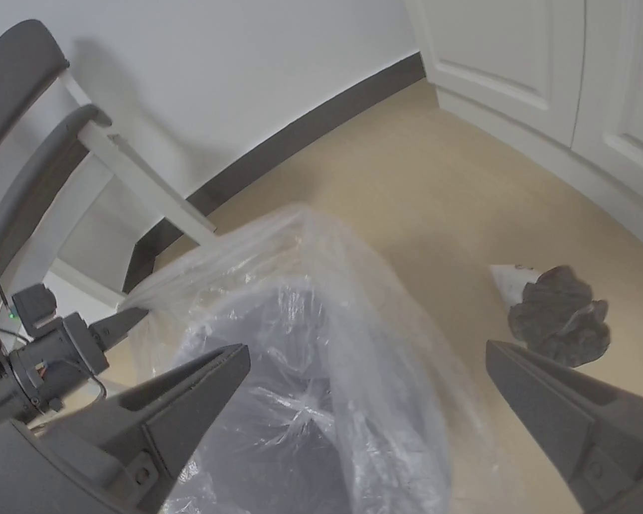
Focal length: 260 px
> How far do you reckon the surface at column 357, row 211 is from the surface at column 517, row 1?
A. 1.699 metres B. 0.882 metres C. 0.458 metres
C
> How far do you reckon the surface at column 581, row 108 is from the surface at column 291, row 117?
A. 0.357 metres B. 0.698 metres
B
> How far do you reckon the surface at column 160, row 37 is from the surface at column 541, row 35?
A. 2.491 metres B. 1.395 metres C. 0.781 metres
C
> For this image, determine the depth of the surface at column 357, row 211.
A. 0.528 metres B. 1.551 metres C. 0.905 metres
A
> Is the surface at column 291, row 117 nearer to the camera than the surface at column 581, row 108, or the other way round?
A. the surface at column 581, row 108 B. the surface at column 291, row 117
A
